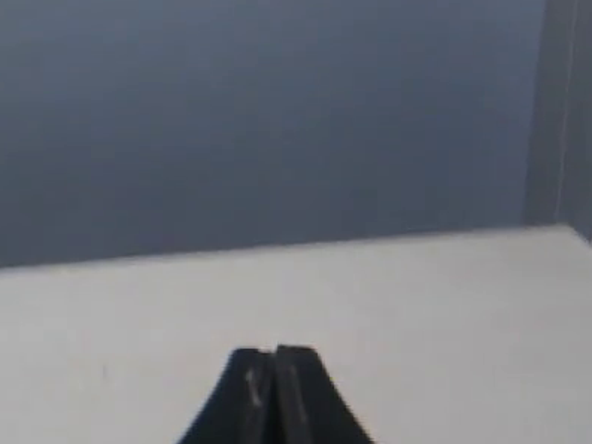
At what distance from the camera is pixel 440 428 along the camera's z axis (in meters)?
0.474

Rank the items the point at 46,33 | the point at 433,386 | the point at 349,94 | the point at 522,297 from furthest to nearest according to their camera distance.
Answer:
the point at 349,94
the point at 46,33
the point at 522,297
the point at 433,386

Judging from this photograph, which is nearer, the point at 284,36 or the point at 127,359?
the point at 127,359

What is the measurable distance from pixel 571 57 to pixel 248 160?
1.454ft

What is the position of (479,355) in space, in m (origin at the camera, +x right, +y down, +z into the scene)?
(0.135, 0.098, 0.548)

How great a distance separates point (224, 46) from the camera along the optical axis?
0.893 m

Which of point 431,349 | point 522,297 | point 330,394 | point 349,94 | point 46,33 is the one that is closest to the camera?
point 330,394

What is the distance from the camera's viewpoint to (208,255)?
27.85 inches

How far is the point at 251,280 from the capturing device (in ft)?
2.159

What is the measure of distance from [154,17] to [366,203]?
0.369 meters

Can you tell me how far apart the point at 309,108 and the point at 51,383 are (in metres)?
0.528

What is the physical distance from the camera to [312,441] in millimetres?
87

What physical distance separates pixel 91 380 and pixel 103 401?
0.028m

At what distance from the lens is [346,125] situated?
37.67 inches

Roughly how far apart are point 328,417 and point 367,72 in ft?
2.863

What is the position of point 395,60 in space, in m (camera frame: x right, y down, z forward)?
(0.127, -0.206, 0.933)

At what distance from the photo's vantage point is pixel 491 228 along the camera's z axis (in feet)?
3.438

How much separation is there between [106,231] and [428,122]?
44.7 cm

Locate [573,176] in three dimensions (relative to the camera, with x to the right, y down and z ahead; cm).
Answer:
(38.6, -6.4, 103.7)

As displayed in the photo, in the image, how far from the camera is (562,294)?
62.9 cm

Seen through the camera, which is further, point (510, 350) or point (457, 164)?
point (457, 164)

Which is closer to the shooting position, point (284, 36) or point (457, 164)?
point (284, 36)

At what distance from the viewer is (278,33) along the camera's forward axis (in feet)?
2.944
